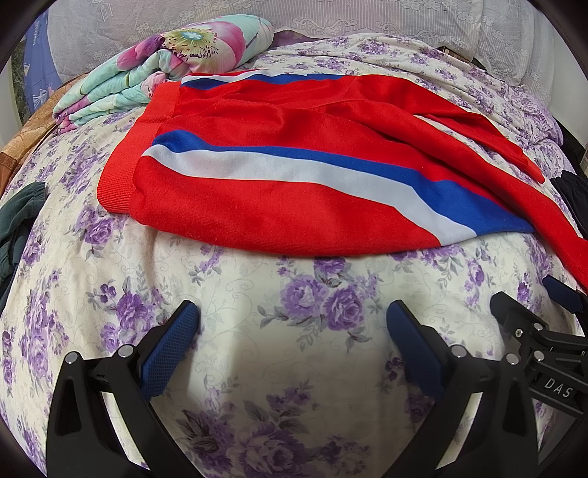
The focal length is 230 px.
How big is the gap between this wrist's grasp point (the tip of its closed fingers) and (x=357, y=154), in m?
0.109

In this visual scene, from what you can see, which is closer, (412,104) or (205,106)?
(205,106)

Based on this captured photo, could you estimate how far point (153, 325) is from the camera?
92mm

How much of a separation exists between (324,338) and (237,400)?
0.048 metres

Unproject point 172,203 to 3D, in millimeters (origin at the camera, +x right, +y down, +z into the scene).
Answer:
(-60, -19, 102)

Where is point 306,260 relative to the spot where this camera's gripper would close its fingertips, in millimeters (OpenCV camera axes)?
(8, -25, -16)

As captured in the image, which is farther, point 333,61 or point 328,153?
point 333,61

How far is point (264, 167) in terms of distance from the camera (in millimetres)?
121

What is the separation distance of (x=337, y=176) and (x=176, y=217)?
9.2 cm

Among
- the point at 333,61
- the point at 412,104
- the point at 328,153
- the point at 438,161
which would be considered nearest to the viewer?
the point at 328,153

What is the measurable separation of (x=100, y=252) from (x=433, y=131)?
0.267m

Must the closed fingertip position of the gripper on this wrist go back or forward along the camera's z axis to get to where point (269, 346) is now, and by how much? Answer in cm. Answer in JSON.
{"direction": "back", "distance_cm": 4.0}

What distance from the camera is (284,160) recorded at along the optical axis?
12.5cm

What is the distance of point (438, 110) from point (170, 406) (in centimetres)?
42.6

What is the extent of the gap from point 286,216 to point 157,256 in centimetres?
7.9

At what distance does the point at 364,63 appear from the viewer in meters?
0.371

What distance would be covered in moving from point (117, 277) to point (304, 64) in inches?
18.80

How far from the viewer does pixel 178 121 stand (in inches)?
5.34

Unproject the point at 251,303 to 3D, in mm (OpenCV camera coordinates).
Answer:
(-19, 29, 102)

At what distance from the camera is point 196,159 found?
119 mm

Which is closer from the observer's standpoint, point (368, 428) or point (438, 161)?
point (368, 428)

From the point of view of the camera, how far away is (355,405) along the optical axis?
7.4 cm

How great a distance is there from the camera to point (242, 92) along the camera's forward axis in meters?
0.207

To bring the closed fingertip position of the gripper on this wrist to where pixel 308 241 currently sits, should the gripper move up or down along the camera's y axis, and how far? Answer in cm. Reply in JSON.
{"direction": "up", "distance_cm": 3.4}

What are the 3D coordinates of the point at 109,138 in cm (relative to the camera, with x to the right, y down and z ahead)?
(-20.8, -11.7, 17.5)

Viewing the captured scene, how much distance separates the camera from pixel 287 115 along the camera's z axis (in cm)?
15.8

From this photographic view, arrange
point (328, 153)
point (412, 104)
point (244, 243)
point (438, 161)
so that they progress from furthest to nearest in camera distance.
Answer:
point (412, 104) → point (438, 161) → point (328, 153) → point (244, 243)
